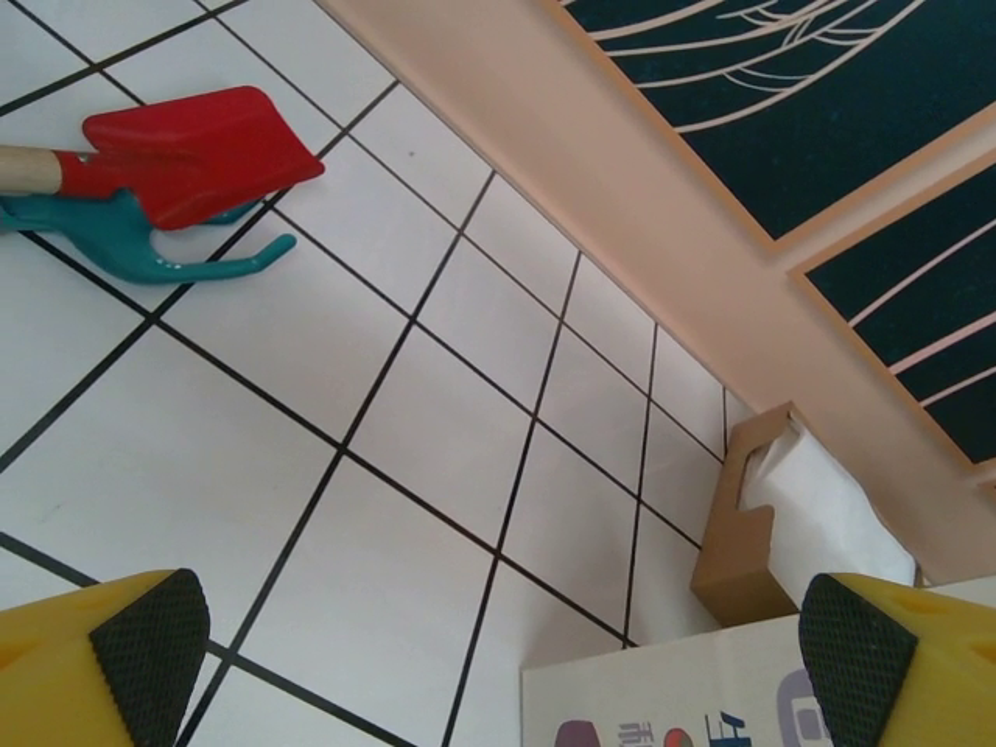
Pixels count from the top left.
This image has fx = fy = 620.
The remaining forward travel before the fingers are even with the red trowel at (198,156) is 232 millimeters.
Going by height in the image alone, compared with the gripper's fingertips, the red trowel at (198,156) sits higher.
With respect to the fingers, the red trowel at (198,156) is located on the left.
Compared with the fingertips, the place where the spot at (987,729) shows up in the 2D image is lower.
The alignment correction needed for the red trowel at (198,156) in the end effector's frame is 142 millimeters left and 38 millimeters up.
